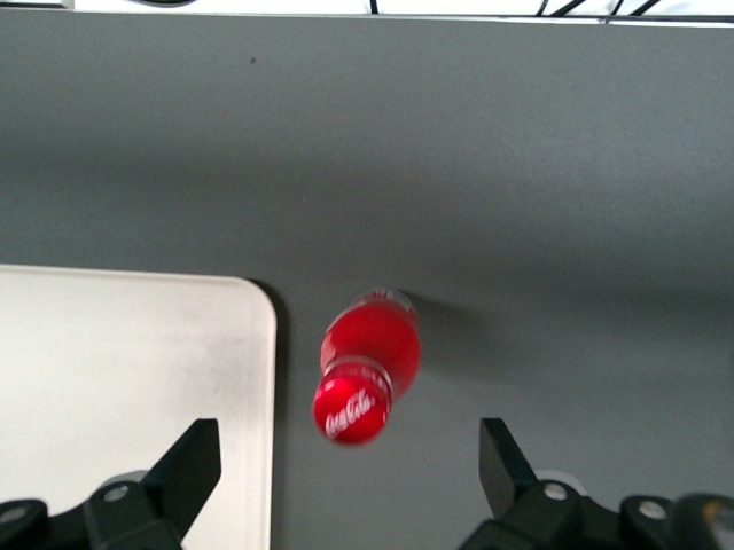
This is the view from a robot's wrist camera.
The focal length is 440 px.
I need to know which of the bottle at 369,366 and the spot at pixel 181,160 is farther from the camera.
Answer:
the spot at pixel 181,160
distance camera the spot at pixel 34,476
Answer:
roughly 34.7 centimetres
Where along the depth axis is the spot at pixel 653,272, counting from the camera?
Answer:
roughly 31.7 centimetres
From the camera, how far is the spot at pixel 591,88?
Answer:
roughly 31.2 centimetres
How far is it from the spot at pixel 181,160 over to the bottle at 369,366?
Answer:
roughly 24.7 centimetres
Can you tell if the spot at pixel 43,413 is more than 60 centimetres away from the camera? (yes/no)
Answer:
no
